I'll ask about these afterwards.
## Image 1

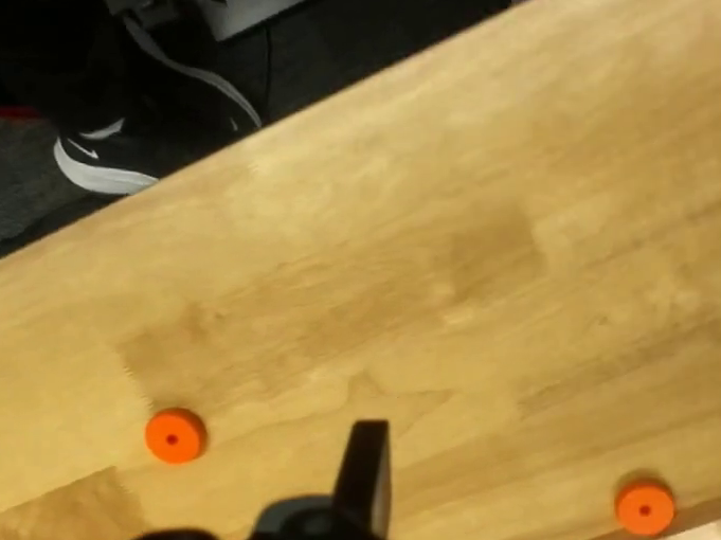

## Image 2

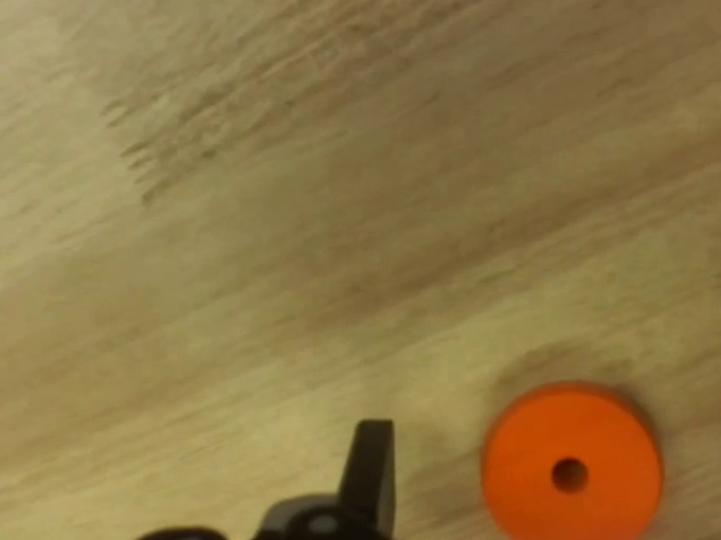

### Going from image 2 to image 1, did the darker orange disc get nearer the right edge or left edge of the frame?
left edge

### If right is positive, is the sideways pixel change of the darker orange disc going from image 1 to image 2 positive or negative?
positive

